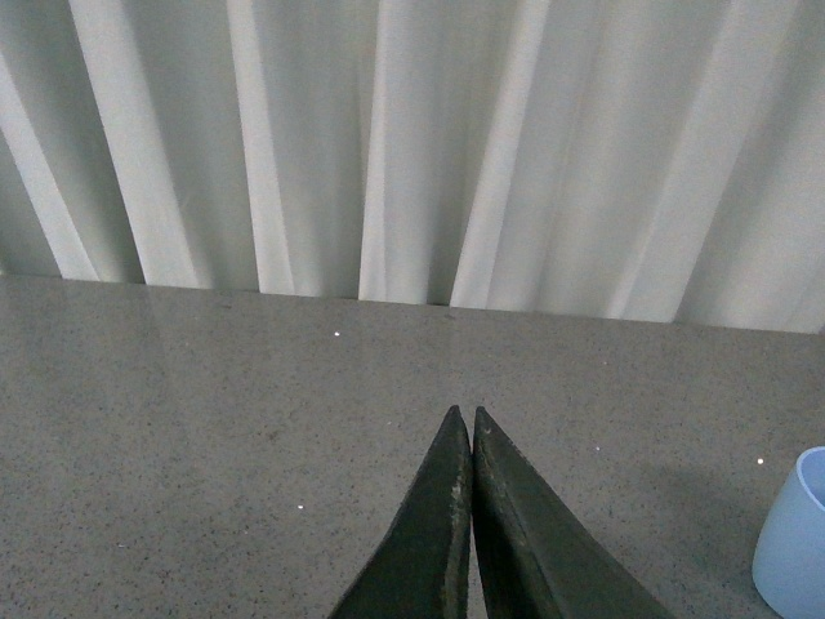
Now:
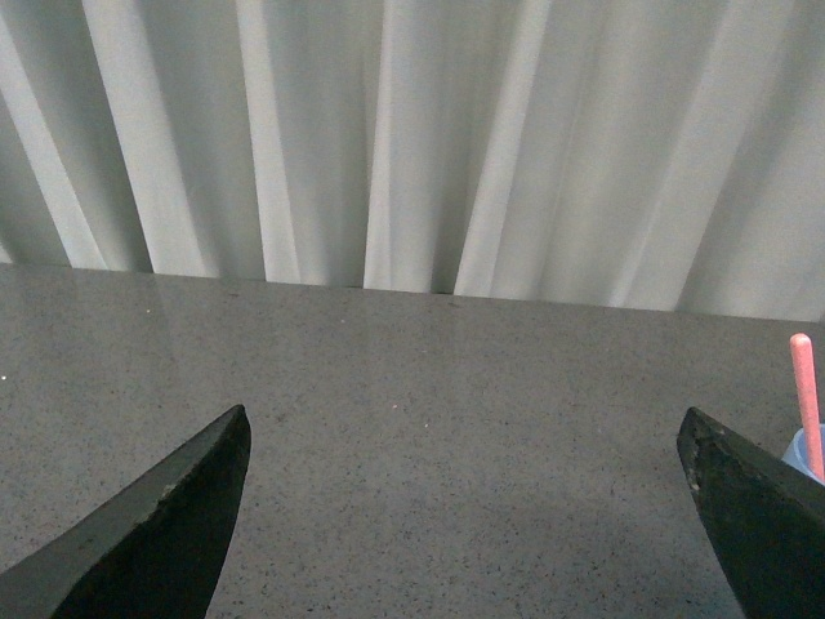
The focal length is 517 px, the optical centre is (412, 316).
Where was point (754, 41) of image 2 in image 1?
[754, 51]
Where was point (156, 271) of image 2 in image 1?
[148, 282]
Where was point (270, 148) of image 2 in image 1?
[262, 159]
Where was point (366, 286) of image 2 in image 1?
[361, 298]
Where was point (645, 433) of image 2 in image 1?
[644, 450]
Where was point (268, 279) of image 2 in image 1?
[262, 290]
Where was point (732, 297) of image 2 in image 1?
[732, 307]
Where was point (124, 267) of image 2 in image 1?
[115, 278]
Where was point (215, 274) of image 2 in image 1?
[208, 285]
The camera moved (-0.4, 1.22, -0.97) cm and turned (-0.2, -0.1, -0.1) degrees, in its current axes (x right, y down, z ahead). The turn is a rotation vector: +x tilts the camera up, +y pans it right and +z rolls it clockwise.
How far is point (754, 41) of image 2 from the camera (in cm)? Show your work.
In image 1: (754, 51)
Lens distortion: small
With the camera's turn undone = (754, 51) rotated by (0.2, 0.1, 0.1) degrees = (756, 49)
Shift in y = 49 - 41 = 8 px, too small to triangulate
Estimated depth ≈ 49.2 cm
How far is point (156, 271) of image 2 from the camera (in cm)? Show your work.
In image 1: (148, 282)
Lens distortion: small
With the camera's turn undone = (148, 282) rotated by (0.2, 0.1, 0.1) degrees = (149, 280)
Shift in y = 280 - 271 = 9 px, too small to triangulate
Estimated depth ≈ 69.9 cm
